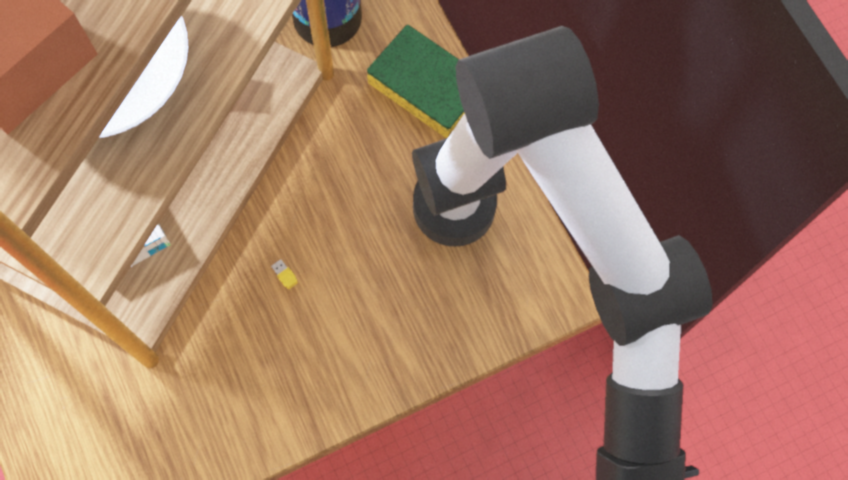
### From the viewpoint of this shot, is the USB stick @ (284, 274) under 40 cm away? Yes or no?
No.

### At what distance from the camera does the point at (118, 305) appear? Use centimeters.
100.1

### what is distance between the USB stick @ (284, 274) and the point at (504, 59)
Use centimeters.
46.4

### Compared with the sponge @ (419, 79), is the point at (504, 59) farther from the camera? Yes or no?
No.

### Camera distance of the point at (193, 19)? Use centimeters.
90.4

### Could you work out the distance between the point at (118, 305) and the sponge @ (419, 79)? Use centimeters.
38.0

### Measure the straight-line distance from the point at (146, 11) to the point at (193, 19). Use centimeters.
20.1

